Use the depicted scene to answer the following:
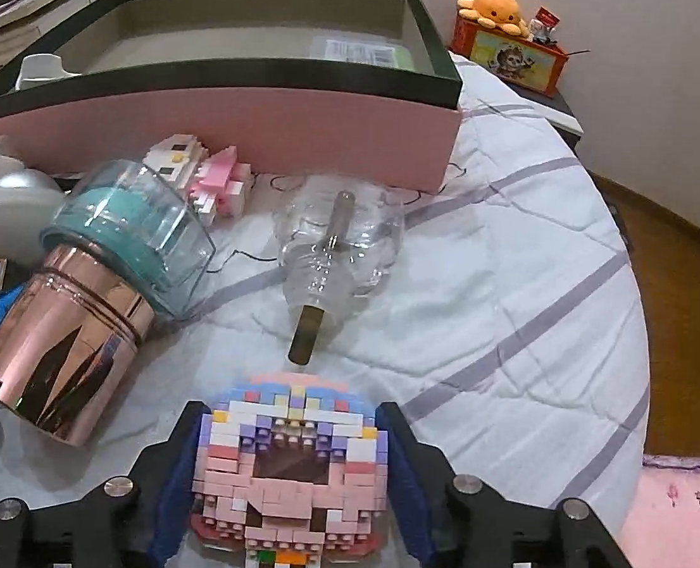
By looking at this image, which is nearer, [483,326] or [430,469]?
[430,469]

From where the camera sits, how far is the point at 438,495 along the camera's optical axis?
0.075 metres

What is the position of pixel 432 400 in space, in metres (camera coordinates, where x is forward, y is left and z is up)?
(0.121, -0.027, -0.037)

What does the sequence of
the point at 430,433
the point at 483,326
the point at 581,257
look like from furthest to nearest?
the point at 581,257 → the point at 483,326 → the point at 430,433

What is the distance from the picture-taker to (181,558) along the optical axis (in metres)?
0.083

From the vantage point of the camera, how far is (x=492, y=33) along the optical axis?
86.6 cm

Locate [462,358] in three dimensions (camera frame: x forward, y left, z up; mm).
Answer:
(130, -40, -25)

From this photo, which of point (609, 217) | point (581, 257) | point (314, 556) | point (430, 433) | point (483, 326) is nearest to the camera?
point (314, 556)

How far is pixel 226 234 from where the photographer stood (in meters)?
0.152

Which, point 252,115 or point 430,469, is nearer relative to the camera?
point 430,469

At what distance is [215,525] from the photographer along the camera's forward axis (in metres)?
0.080

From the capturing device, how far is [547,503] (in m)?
0.104

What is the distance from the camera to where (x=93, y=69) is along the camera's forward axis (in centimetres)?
23.8

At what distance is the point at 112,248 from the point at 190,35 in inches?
11.08

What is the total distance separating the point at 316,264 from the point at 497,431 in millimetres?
83

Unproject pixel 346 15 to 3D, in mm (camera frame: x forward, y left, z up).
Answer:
(290, -7, 240)

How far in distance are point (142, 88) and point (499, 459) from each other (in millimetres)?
197

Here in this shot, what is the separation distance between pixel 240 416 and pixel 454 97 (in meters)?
0.138

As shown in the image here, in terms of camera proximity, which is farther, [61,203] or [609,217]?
[609,217]

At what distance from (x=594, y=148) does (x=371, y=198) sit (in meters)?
1.583

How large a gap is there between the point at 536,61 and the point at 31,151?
3.900ft

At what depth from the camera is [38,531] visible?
0.048 metres

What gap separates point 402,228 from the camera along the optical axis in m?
0.161
